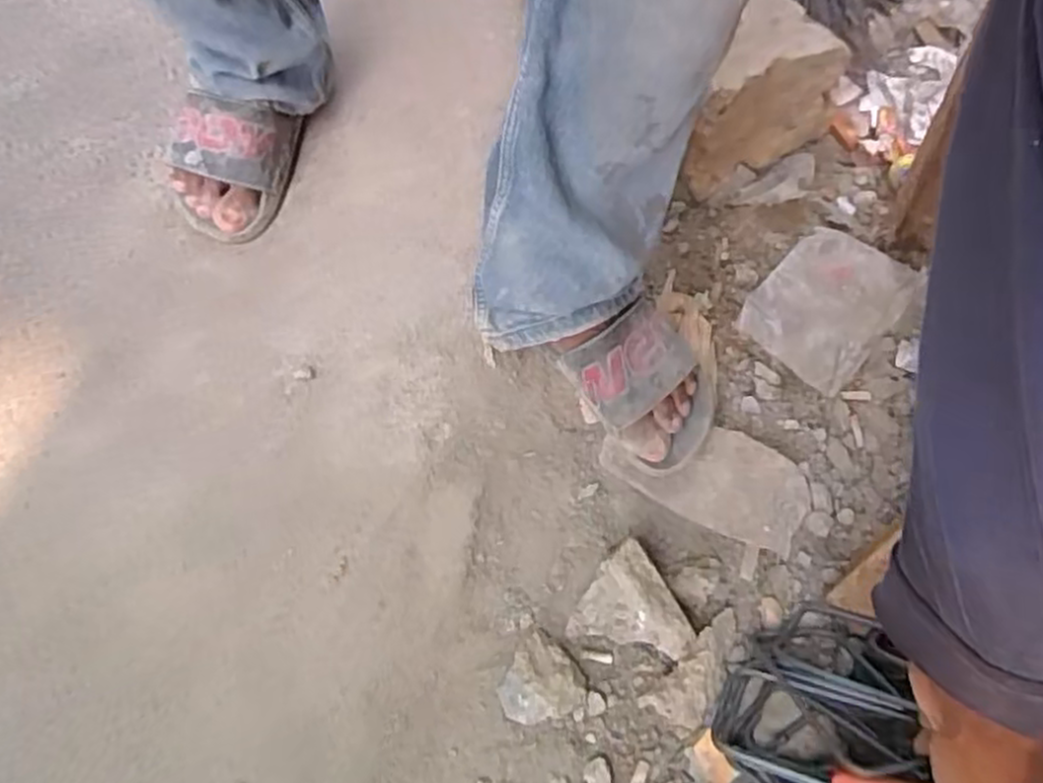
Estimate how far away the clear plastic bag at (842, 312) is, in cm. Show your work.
Endpoints: (874, 247), (783, 364)
True size ≈ 15.0 cm
Size in pixels = √((874 − 783)² + (364 − 247)²) = 148 px
Focal length ≈ 780 px
Distance from the camera = focal length × true size / size in pixels = 780 × 15.0 / 148 = 79.1 cm
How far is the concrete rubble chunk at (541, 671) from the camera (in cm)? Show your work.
Endpoints: (537, 629), (537, 724)
True size ≈ 7.2 cm
Size in pixels = 724 − 629 = 95 px
Distance from the camera = focal length × true size / size in pixels = 780 × 7.2 / 95 = 59.1 cm
